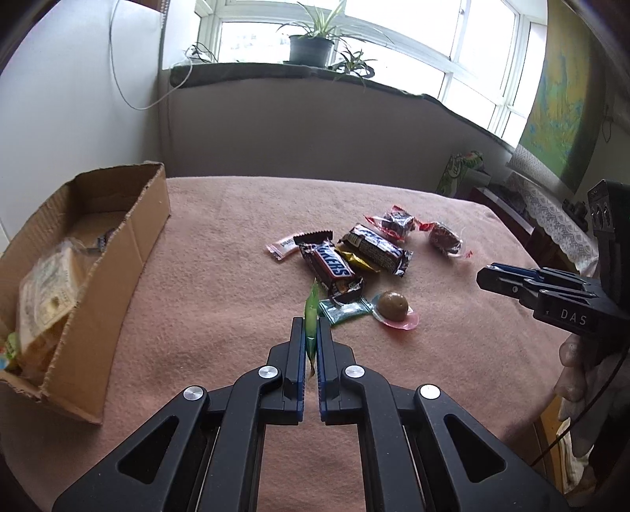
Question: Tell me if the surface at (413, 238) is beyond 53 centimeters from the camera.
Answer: no

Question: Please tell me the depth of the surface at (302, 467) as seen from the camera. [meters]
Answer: 0.106 meters

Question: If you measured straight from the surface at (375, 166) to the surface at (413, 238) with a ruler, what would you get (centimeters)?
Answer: 62.5 centimeters

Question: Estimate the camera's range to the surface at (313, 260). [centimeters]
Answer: 22.4 centimeters

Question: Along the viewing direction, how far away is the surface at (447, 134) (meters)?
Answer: 0.763 meters

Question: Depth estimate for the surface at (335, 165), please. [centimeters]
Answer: 79.5 centimeters

